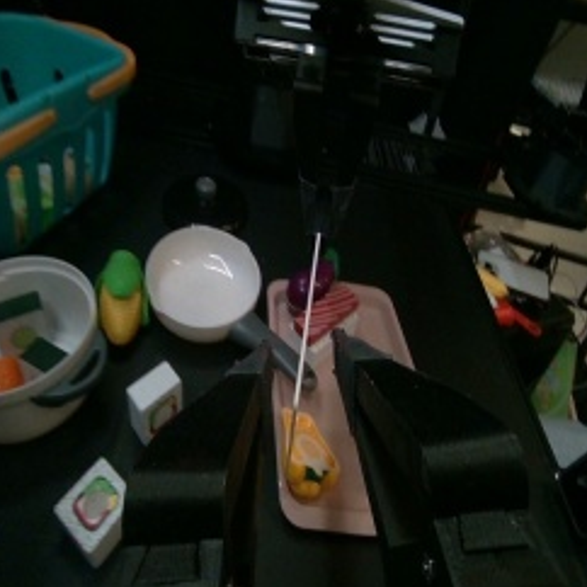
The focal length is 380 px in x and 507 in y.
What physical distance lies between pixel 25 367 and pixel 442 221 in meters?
0.539

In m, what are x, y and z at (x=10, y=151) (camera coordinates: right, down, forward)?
(-0.250, -0.094, 0.336)

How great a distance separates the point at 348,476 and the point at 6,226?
0.369 metres

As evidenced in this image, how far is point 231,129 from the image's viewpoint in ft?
1.970

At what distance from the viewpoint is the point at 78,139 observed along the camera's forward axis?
426mm

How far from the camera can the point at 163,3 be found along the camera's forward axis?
65.7cm

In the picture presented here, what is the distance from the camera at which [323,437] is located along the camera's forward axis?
0.334 meters

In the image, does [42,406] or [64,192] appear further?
[64,192]

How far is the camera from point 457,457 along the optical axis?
72 mm

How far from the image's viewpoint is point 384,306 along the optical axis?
434mm

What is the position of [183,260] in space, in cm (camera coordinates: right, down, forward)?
(-12.2, -2.7, 42.3)

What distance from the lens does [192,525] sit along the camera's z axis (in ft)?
0.226

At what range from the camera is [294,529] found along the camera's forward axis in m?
0.289

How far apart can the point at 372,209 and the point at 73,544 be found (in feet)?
1.539

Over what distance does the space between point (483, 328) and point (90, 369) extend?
0.413 m

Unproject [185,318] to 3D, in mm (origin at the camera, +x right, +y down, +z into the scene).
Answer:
(-108, 19, 383)

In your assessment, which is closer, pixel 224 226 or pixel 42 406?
pixel 42 406

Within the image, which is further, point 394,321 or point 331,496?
point 394,321

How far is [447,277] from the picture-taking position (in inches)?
19.61

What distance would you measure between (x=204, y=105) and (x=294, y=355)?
1.506 feet

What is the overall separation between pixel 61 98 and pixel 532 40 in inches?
27.79
